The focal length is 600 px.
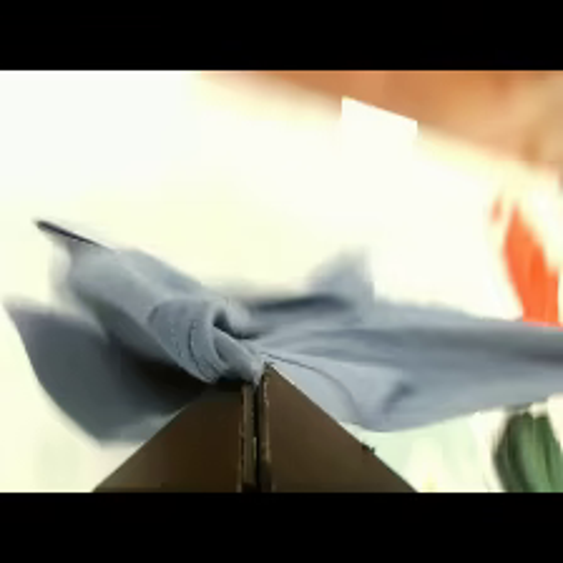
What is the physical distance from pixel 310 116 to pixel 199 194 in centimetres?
27.3

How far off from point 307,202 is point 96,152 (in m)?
0.301

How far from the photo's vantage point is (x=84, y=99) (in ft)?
1.853

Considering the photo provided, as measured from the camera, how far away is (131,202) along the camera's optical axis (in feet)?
1.879

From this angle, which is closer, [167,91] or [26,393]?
[26,393]

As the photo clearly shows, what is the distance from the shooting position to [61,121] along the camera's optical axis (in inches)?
21.25

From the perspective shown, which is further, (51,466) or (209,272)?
(209,272)

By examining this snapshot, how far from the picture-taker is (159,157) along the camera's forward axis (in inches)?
24.16

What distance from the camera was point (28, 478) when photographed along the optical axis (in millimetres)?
439

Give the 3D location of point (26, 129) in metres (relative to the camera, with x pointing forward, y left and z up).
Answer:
(0.508, 0.199, 0.136)

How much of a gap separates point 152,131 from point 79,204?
132 mm

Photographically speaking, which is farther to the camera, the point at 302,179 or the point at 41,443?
the point at 302,179

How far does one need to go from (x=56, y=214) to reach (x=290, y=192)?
0.325 meters

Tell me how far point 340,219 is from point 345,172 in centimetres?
8.6

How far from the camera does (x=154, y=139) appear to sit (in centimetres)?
61.6

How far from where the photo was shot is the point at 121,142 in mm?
584

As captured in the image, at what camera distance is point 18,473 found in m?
0.435

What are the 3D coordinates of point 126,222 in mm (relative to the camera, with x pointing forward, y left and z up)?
(562, 126, 64)

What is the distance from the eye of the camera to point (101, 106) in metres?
0.577

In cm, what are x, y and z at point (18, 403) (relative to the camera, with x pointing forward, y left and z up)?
(44.7, 18.0, -8.3)

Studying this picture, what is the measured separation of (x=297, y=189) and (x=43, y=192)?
0.348m
